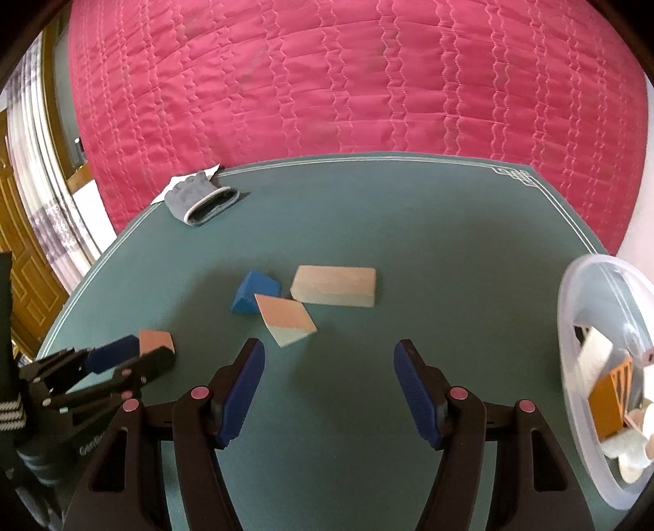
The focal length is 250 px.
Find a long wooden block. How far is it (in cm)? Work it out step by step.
Pixel: (316, 284)
Edges: (292, 282), (375, 288)
Size in the image = √((375 − 292)² + (288 − 282)²) = 83 px
Actual size ≈ 6.0 cm
Depth = focal length × actual size / size in the image = 250 × 6.0 / 83 = 18.1 cm
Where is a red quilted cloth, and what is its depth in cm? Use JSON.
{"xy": [180, 85], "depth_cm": 35.0}
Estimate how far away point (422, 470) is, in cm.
9.4
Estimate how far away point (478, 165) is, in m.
0.344
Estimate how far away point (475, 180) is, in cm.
30.3
